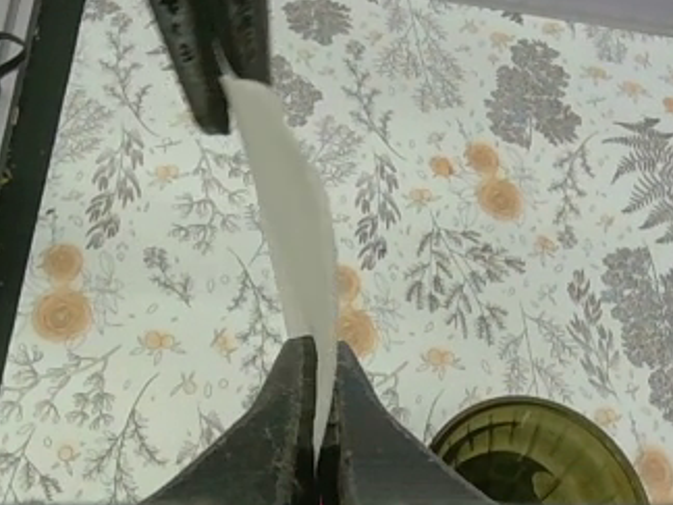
How far does the spot at [212, 217] lie from the point of view of this shot?
Answer:
approximately 61.6 centimeters
Is the spot at [187, 327] in excess of 110 centimeters from the lens? Write 1 for yes and 0 for no.
Answer:
0
camera to the spot at [314, 40] distance pls
Answer:
approximately 72.0 centimeters
Is the spot at [420, 142] at less than 36 centimeters from the camera? Write 1 for yes and 0 for no.
Answer:
0
